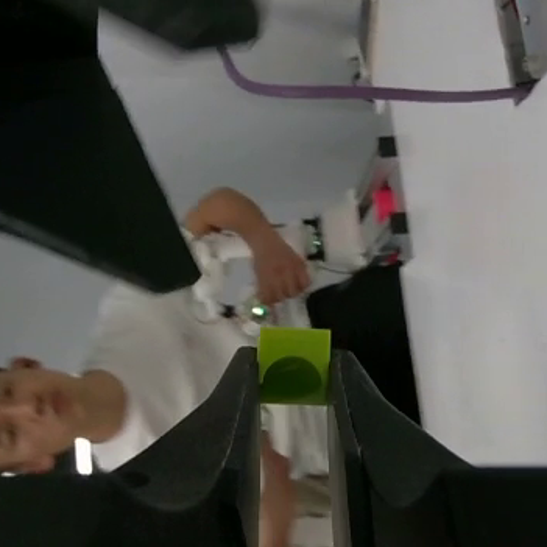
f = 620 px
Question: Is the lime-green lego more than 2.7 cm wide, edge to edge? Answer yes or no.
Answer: no

